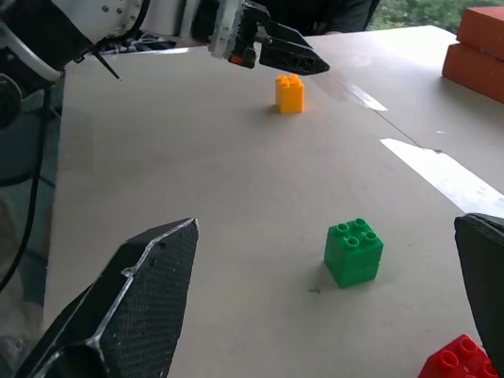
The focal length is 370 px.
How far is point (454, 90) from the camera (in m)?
0.566
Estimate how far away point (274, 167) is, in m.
0.391
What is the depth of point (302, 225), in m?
0.321
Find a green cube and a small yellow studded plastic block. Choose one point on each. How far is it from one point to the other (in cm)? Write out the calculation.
Green cube: at (354, 248), depth ~ 25.5 cm
Small yellow studded plastic block: at (289, 86), depth ~ 47.5 cm
Offset across the image ~ 17.8 cm
Depth offset = 47.5 - 25.5 = 22.0 cm
Distance = sqrt(offset across the image**2 + depth offset**2) = sqrt(17.8**2 + 22.0**2) = 28.3 cm
